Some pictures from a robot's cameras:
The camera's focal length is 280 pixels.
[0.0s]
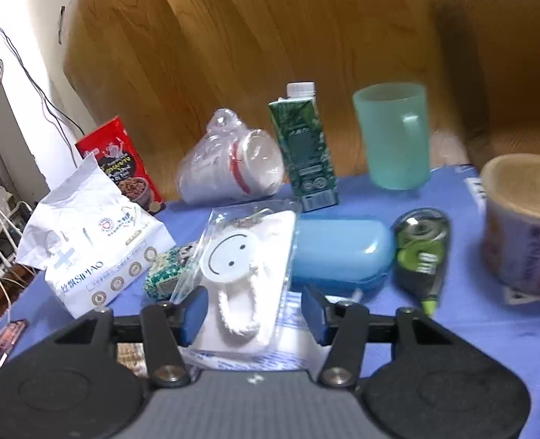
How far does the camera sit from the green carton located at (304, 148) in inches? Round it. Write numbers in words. Eleven inches
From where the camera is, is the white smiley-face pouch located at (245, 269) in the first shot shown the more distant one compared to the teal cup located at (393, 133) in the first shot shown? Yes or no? No
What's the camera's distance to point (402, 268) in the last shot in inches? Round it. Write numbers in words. Six inches
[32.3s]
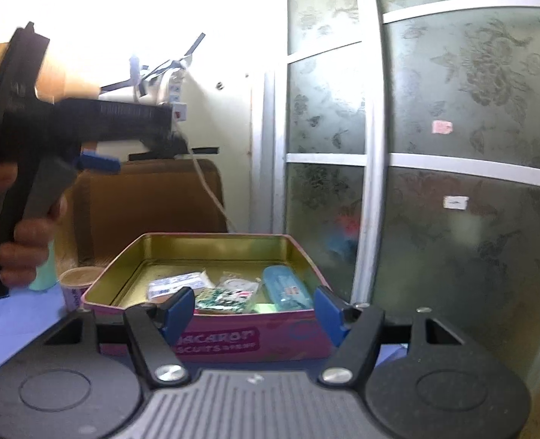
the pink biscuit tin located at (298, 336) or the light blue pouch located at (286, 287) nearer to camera The pink biscuit tin
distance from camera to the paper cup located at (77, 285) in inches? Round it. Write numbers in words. Twelve inches
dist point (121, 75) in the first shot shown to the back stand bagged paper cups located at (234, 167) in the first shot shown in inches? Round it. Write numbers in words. Thirteen inches
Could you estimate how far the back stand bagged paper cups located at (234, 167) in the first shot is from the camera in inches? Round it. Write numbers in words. Thirteen inches
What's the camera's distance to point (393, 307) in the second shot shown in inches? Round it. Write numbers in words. Eighteen inches
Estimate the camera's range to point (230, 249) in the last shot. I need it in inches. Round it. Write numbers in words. Twenty-two inches
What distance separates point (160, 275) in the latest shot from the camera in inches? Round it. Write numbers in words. Nineteen inches
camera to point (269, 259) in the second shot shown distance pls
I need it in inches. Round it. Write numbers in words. Twenty-three inches
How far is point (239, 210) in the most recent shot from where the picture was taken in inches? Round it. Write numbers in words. Thirty inches
